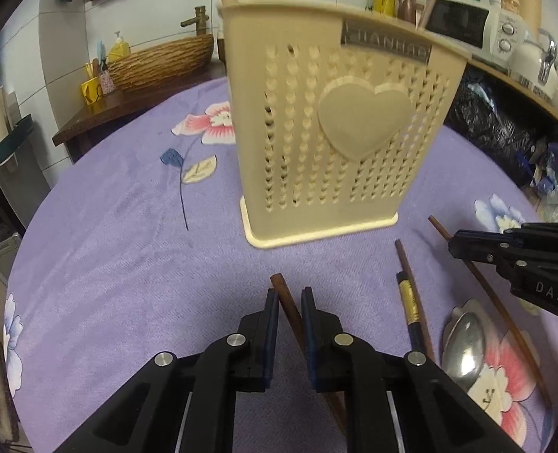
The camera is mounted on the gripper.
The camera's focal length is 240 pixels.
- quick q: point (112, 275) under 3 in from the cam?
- no
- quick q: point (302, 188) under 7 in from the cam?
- yes
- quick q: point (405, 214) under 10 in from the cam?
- yes
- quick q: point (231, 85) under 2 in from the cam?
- no
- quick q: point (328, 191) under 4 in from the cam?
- no
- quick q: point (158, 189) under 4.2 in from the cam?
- no
